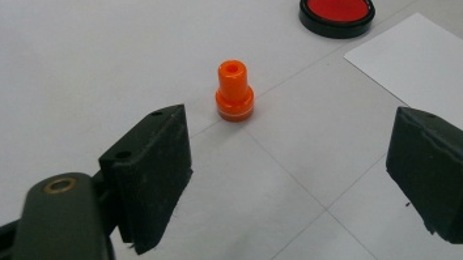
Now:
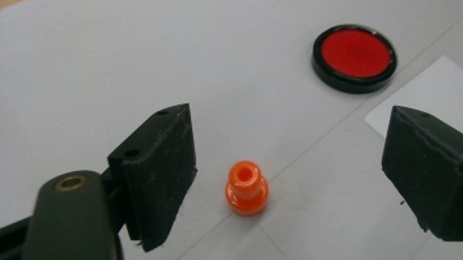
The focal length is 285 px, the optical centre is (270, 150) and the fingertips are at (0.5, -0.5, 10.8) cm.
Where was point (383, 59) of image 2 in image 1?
[362, 8]
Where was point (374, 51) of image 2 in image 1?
[354, 4]
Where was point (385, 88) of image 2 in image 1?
[364, 35]
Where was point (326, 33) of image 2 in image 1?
out of view
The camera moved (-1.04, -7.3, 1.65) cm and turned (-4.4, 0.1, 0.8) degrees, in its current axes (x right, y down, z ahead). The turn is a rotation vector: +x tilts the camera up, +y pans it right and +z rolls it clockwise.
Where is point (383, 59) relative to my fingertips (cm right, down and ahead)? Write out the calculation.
Match in image 1: (362, 8)
Lens distortion: small
Corrected for the turn = (362, 8) rotated by (4.4, -0.1, -0.8) degrees = (363, -22)
Parallax in y = -22 - 59 = -81 px
Pixels from centre = -22 - 150 = -172 px
Depth = (focal length · move down - pixels from centre · move ahead) / parallax = (285 · (-7.3) - (-172) · 1.65) / (-81) = (-2080.5 - (-283.8)) / (-81) = -1796.7 / (-81) = 22.2 cm
Right of the camera = (x - centre x) · depth / focal length = (383 - 270) · 22.2 / 285 = 8.8 cm
Down from the camera = (y - centre y) · depth / focal length = (59 - 150) · 22.2 / 285 = -7.1 cm
From the fingertips = (right, down, depth) - fingertips = (8.8, -7.1, 22.2) - (0.5, -0.5, 10.8) = (8.3, -6.6, 11.4) cm
Between the fingers? no
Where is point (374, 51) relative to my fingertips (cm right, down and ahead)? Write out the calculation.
Match in image 1: (354, 4)
Lens distortion: small
Corrected for the turn = (354, 4) rotated by (4.4, -0.1, -0.8) degrees = (355, -26)
Parallax in y = -26 - 51 = -77 px
Pixels from centre = -26 - 150 = -176 px
Depth = (focal length · move down - pixels from centre · move ahead) / parallax = (285 · (-7.3) - (-176) · 1.65) / (-77) = (-2080.5 - (-290.4)) / (-77) = -1790.1 / (-77) = 23.2 cm
Right of the camera = (x - centre x) · depth / focal length = (374 - 270) · 23.2 / 285 = 8.5 cm
Down from the camera = (y - centre y) · depth / focal length = (51 - 150) · 23.2 / 285 = -8.1 cm
From the fingertips = (right, down, depth) - fingertips = (8.5, -8.1, 23.2) - (0.5, -0.5, 10.8) = (8.0, -7.6, 12.4) cm
Between the fingers? no
